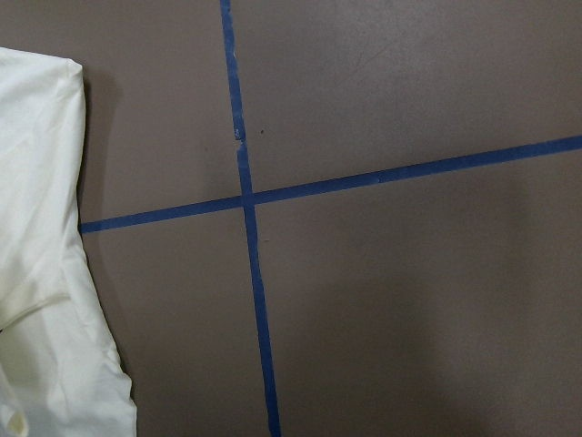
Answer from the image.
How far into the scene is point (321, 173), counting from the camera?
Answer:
35.5cm
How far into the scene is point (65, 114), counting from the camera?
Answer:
40.0cm
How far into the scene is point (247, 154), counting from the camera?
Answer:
37.0cm
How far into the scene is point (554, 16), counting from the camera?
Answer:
32.6cm
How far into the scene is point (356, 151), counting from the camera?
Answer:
35.0cm
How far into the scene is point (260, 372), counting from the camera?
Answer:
35.3cm
